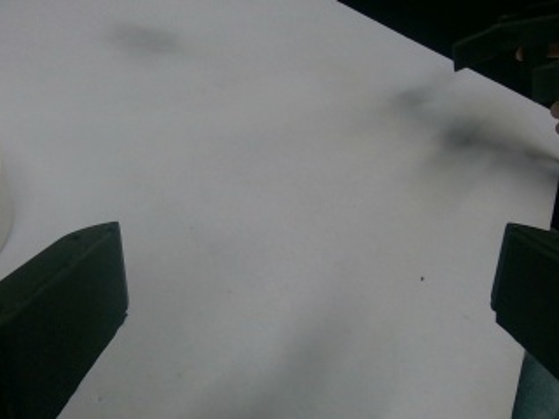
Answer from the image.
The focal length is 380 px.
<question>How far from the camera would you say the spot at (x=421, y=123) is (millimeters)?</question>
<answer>Its depth is about 360 millimeters.</answer>
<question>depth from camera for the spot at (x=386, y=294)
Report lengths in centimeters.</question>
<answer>Roughly 19.9 centimeters from the viewpoint.</answer>
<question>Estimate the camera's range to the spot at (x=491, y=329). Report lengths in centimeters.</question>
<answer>Its depth is about 20.3 centimeters.</answer>
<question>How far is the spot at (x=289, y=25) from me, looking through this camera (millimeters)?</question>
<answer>That's 437 millimeters.</answer>
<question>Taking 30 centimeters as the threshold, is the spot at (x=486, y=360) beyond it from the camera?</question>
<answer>No.</answer>
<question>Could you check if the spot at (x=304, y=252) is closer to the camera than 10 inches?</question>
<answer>Yes.</answer>
